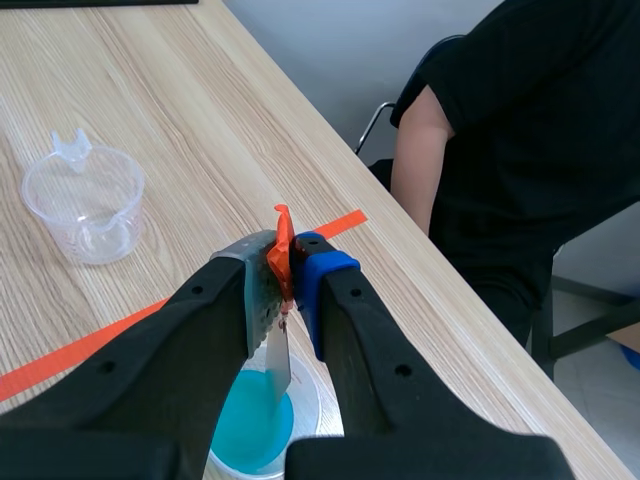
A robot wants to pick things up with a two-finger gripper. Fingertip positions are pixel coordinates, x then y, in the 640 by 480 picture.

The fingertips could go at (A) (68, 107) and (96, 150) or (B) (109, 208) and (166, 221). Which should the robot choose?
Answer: B

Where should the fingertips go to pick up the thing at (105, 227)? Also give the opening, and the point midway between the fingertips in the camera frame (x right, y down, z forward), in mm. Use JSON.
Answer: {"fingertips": [[120, 190], [154, 184]], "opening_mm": 32, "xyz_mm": [-188, -51, 389]}

